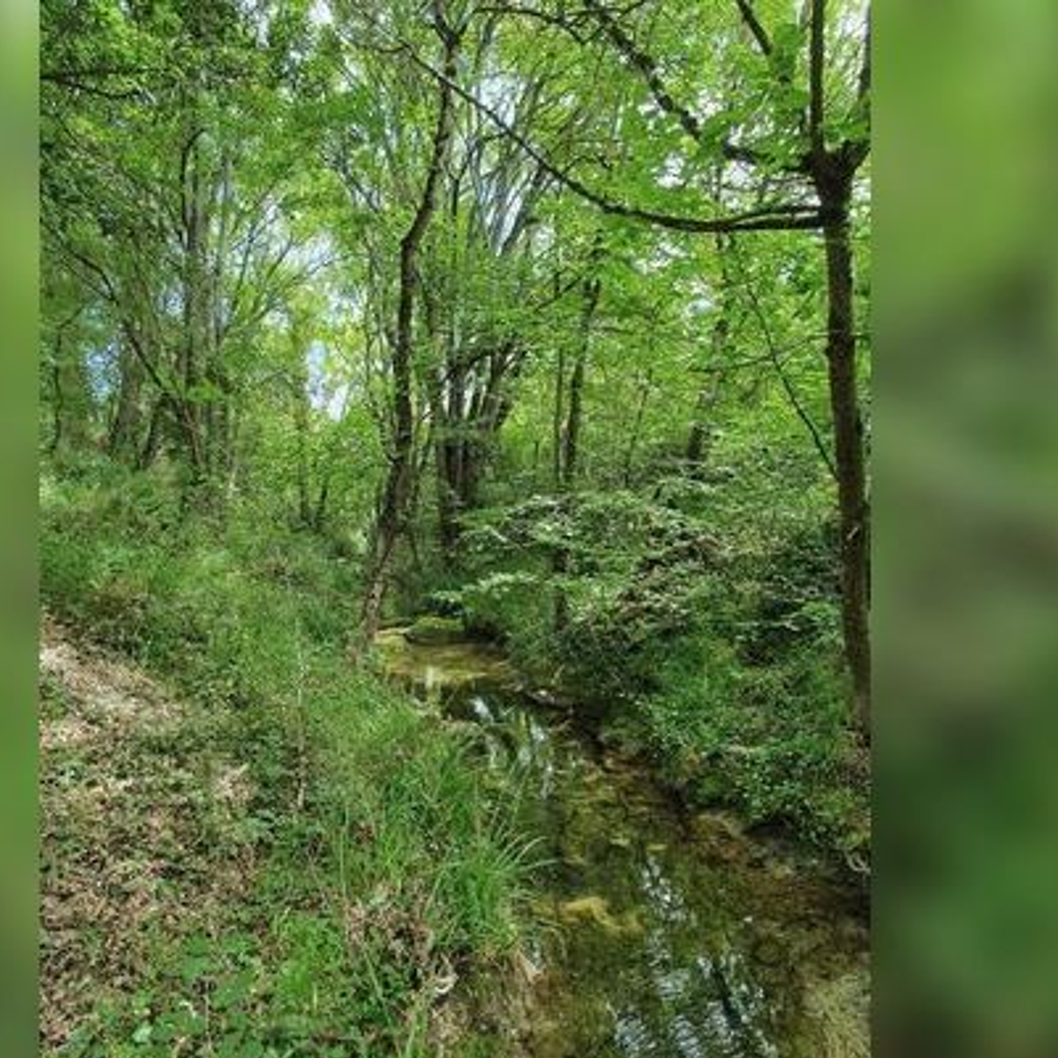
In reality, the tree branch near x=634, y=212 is 0.2 ft wide.
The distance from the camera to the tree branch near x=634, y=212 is 16.8 ft.
